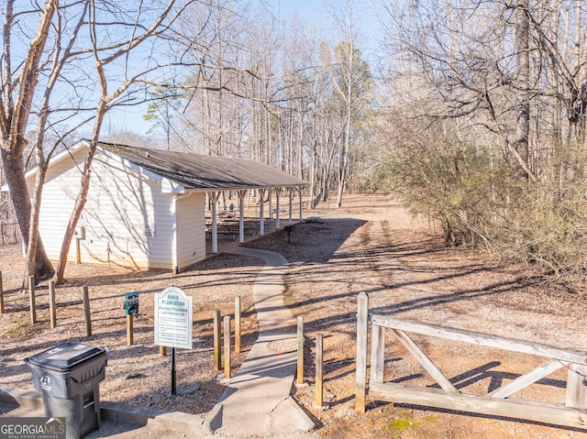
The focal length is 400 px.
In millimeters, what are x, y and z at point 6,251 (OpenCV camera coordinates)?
(-10840, 1214, 15172)

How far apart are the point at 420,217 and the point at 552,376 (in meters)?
18.8

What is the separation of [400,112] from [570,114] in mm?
5164

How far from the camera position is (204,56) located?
28.0 feet

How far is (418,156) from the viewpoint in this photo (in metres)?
14.4

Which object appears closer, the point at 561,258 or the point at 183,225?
the point at 561,258

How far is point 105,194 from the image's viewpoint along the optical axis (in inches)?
494

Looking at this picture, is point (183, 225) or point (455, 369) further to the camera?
point (183, 225)

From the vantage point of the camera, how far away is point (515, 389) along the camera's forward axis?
13.3 feet

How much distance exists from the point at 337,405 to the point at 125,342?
12.6 feet

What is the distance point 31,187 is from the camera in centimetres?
1371

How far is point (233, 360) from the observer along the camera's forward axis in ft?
19.4

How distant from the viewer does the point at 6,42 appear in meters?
9.12

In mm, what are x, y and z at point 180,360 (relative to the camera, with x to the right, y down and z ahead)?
(-1680, 2095, 5949)

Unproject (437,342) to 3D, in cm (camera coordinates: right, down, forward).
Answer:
(240, 205, 668)

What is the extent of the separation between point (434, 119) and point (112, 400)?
33.1 feet

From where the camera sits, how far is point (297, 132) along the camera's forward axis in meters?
47.2

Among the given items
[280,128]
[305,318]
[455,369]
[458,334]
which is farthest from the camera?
[280,128]

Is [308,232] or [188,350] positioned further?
[308,232]

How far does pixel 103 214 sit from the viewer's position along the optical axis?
1266 centimetres

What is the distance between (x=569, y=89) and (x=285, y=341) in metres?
9.12

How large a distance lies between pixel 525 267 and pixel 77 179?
13.8 meters

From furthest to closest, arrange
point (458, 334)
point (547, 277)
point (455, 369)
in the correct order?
point (547, 277) → point (455, 369) → point (458, 334)
